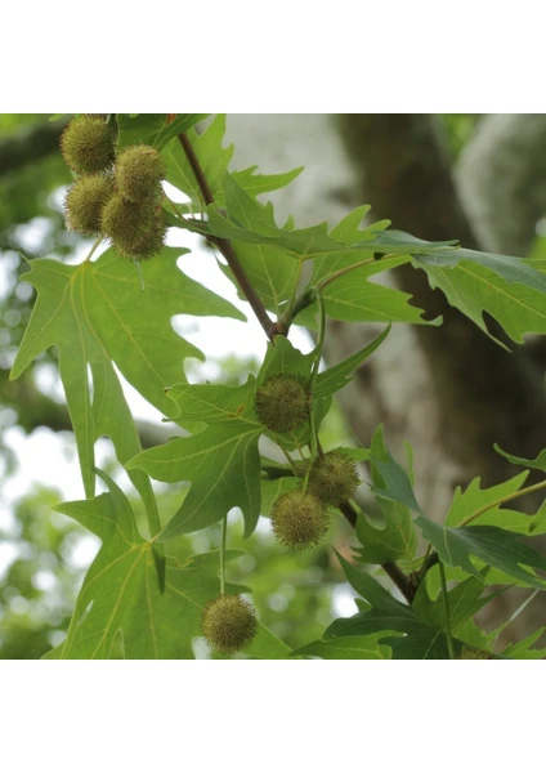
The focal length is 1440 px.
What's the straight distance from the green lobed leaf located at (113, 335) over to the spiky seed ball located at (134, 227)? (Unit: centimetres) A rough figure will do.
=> 12 cm.
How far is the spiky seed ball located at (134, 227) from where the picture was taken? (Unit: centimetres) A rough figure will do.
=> 59 cm.
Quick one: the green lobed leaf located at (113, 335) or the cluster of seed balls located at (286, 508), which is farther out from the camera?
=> The green lobed leaf.
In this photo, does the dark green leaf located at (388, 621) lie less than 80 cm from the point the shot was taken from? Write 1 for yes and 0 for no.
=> 1
